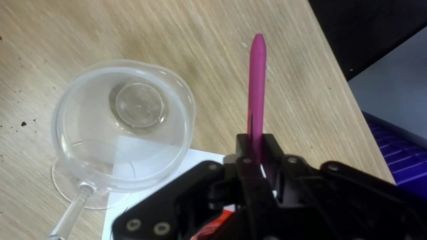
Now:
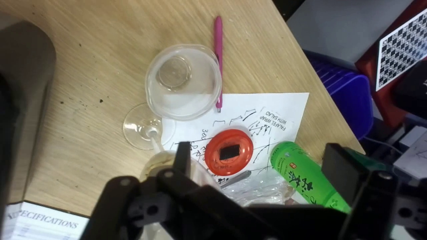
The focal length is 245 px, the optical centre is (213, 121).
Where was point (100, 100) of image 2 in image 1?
[23, 123]
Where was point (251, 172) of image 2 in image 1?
out of view
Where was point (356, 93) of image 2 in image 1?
out of view
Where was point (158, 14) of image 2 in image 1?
[126, 14]
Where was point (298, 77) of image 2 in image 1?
[348, 155]
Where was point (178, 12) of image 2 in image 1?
[159, 16]
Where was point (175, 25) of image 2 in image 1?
[152, 36]
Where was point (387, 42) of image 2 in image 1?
out of view
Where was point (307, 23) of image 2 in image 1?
[379, 85]
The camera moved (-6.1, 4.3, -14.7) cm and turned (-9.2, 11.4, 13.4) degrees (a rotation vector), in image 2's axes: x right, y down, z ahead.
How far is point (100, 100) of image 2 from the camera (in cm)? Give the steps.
In image 1: (23, 123)
Lens distortion: small
Without the rotation = (23, 123) rotated by (9.2, -11.4, -13.4) degrees = (-67, 140)
Disparity in x = -67 - 100 = -167 px
Pixels from centre = -67 - 213 = -280 px
Depth = (focal length * move right - pixels from centre * move ahead) / disparity = (245 * (-6.1) - (-280) * (-14.7)) / (-167) = (-1494.5 - 4116) / (-167) = -5610.5 / (-167) = 33.6 cm
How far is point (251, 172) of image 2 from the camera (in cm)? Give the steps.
In image 1: out of view, so can't triangulate
Depth ~ 52.1 cm
